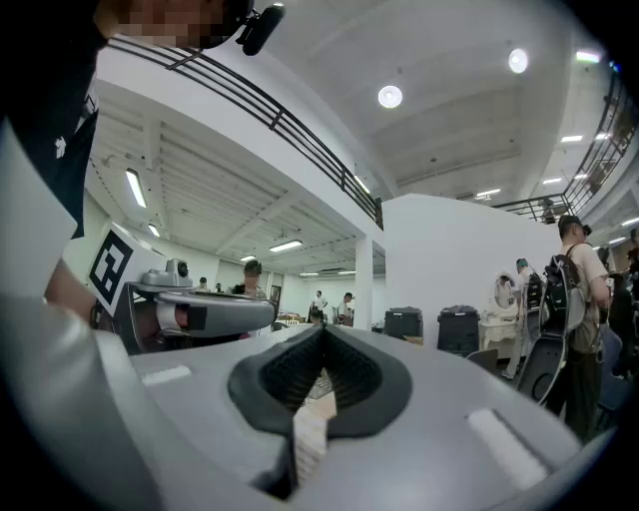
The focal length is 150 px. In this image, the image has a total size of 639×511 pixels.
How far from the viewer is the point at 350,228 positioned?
96.53 inches

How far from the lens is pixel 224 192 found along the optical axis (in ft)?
6.592

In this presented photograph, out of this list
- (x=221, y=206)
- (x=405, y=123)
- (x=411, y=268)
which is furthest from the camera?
(x=405, y=123)

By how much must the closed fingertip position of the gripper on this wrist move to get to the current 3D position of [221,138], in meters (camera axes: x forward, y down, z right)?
(0.893, -1.065, -0.913)

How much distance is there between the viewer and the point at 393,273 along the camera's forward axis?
2.936m

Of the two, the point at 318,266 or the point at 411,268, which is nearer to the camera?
the point at 411,268

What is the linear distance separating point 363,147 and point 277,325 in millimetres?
5479

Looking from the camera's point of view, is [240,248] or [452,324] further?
[240,248]

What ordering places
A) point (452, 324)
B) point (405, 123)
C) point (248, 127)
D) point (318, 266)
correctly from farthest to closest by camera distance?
1. point (318, 266)
2. point (405, 123)
3. point (452, 324)
4. point (248, 127)

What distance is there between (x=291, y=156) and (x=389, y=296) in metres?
2.975

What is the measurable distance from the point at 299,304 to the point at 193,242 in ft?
15.293

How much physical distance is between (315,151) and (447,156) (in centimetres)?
509.6

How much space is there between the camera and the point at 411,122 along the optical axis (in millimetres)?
3230

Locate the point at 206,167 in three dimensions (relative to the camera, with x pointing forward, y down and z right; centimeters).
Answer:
(150.9, -109.2, -153.4)

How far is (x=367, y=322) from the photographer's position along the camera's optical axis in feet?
7.211

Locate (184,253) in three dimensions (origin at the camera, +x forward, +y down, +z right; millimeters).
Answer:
(4175, 86, -4936)

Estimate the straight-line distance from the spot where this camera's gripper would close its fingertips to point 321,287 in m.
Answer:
6.493

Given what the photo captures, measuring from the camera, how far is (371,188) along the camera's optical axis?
6072mm

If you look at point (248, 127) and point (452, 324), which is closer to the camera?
point (248, 127)

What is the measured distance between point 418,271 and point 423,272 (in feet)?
0.322

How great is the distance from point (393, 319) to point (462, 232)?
2.115 meters

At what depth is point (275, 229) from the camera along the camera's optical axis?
10.292 feet

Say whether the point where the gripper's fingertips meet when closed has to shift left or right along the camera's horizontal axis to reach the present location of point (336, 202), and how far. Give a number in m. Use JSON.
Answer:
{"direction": "right", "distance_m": 0.198}

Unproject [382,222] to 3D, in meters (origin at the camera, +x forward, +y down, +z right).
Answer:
(3.616, -0.725, 1.506)

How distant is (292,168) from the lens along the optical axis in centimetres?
152.7

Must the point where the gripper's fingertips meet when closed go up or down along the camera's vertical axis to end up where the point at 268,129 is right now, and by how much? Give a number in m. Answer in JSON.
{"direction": "up", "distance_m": 1.384}

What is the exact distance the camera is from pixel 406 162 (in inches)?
183.18
